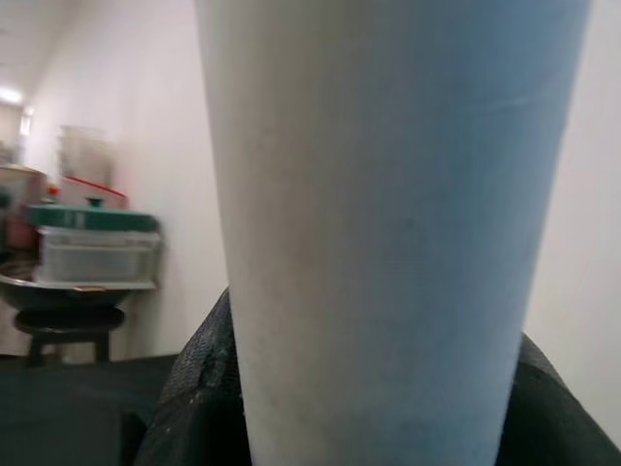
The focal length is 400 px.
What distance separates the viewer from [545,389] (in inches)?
2.62

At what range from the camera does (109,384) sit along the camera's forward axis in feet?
2.58

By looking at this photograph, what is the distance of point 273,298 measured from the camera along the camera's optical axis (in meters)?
0.06

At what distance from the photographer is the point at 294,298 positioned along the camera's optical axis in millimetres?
60

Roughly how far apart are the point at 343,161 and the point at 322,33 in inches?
0.62

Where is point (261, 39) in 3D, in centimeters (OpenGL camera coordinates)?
(-0.7, 2.5, -5.1)

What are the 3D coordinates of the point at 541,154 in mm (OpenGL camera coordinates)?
(33, 11, -56)

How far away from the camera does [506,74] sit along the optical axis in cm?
4.9

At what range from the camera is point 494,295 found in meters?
0.06

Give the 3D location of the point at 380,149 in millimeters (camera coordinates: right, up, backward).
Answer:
(9, 11, -51)

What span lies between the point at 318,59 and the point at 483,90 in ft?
0.07

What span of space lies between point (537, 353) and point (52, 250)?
110.6 cm

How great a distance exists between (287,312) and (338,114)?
30 mm

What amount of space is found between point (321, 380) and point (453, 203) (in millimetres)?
34

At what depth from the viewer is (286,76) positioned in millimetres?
51

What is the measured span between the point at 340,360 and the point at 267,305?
1.4 centimetres

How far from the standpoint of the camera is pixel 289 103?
0.172ft

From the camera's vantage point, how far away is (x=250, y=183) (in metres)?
0.06

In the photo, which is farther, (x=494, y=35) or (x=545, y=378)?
(x=545, y=378)

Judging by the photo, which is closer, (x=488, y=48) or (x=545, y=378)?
(x=488, y=48)
